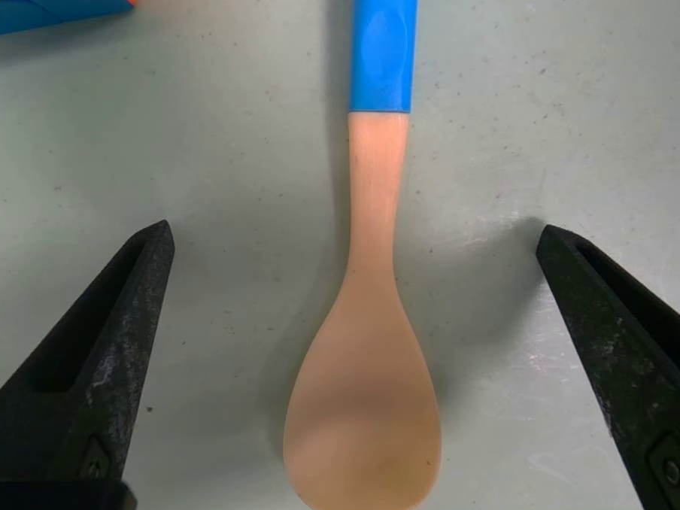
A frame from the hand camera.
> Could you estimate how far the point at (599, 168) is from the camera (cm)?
It's 11.1 cm away.
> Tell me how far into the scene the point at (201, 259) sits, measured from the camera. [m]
0.114 m or so.
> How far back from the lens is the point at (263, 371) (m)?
It's roughly 0.119 m from the lens.
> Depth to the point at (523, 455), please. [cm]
Estimated at 12.3 cm.
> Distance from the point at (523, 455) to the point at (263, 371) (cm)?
Roughly 6.8 cm.
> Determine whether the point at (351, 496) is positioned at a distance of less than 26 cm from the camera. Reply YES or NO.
YES
